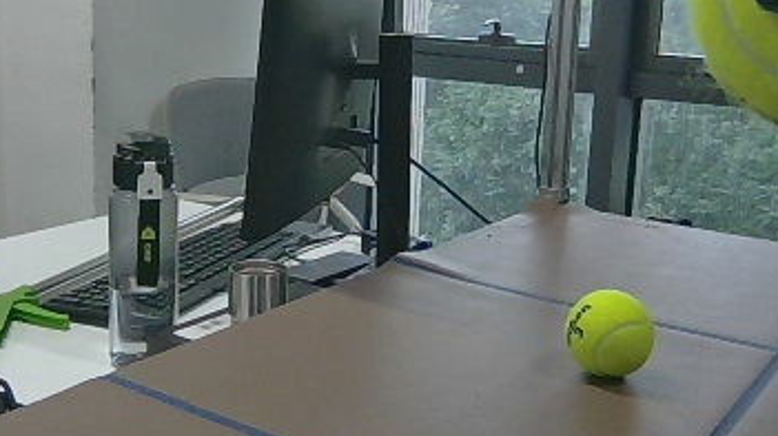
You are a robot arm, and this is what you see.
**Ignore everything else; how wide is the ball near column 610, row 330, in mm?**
roughly 66 millimetres

